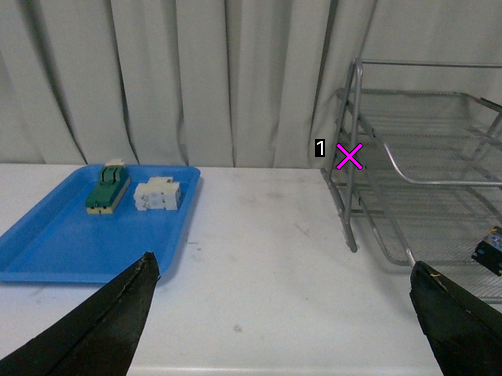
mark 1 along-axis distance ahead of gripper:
39.3 centimetres
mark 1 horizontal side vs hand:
right
